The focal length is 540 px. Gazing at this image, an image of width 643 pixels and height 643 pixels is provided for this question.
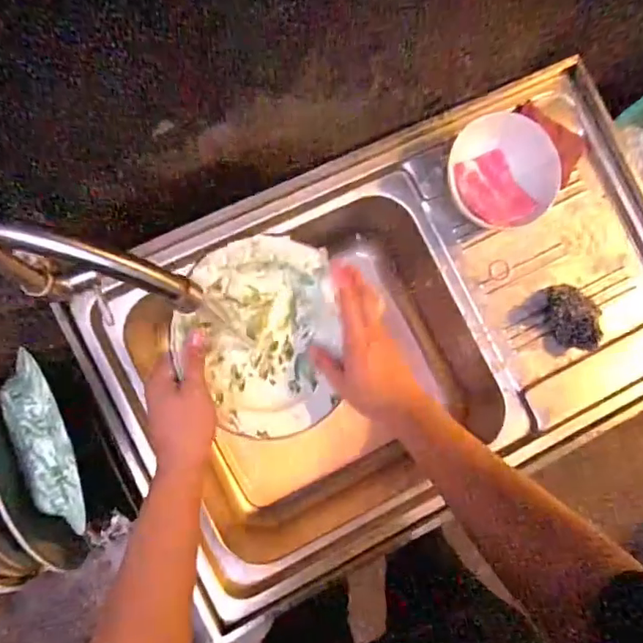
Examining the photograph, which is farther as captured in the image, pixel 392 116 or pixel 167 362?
pixel 392 116

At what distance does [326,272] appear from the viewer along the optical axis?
0.606 meters

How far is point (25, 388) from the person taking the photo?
0.548 metres

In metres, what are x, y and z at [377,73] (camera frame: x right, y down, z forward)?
(0.074, -0.325, 0.725)

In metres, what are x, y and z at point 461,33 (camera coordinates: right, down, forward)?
(0.186, -0.380, 0.729)

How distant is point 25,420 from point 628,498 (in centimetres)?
178.3

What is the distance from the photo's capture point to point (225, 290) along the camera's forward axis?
582 millimetres

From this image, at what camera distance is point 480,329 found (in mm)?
735

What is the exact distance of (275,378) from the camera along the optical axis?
1.999 feet

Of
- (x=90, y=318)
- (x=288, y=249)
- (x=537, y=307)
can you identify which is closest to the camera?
(x=288, y=249)

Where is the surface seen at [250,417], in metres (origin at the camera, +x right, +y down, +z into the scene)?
(-0.079, 0.106, 0.588)

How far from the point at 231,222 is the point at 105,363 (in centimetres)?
23.8

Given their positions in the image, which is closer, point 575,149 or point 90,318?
point 90,318

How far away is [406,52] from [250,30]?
21.1cm

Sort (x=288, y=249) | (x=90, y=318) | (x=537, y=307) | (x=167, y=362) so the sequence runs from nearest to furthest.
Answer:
1. (x=167, y=362)
2. (x=288, y=249)
3. (x=90, y=318)
4. (x=537, y=307)

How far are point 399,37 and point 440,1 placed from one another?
0.064 meters

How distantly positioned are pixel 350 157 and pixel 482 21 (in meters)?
0.242

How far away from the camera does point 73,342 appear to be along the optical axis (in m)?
0.653

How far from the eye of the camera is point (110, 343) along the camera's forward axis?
0.672 meters

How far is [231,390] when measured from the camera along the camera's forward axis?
22.94 inches

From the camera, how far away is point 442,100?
76.7 centimetres

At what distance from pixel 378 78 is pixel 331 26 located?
92 mm
